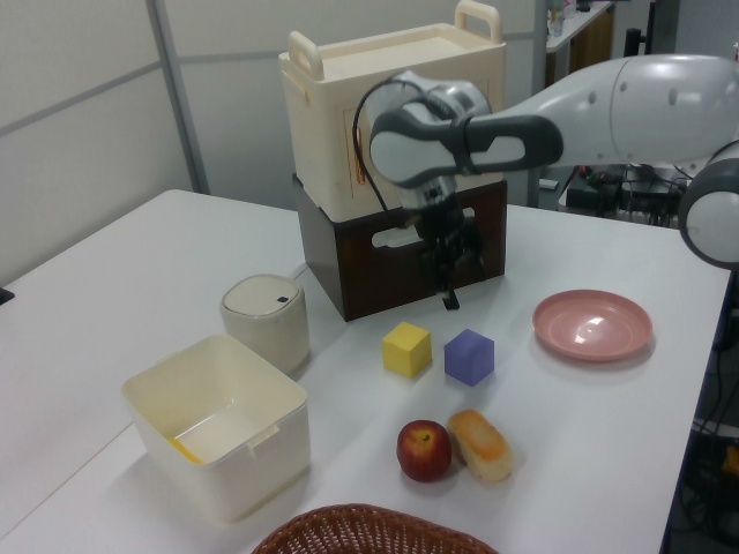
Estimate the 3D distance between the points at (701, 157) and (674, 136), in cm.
4.3
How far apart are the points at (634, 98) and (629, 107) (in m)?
0.009
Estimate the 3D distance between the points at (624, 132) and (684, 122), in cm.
5.8
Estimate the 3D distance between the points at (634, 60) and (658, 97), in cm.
6.3
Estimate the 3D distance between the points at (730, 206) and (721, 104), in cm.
10.6
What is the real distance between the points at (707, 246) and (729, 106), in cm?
13.3
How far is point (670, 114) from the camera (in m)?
0.668
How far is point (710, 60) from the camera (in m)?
0.665
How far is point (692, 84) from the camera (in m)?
0.656
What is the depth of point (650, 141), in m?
0.692
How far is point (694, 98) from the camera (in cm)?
65.3
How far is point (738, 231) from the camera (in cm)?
60.9
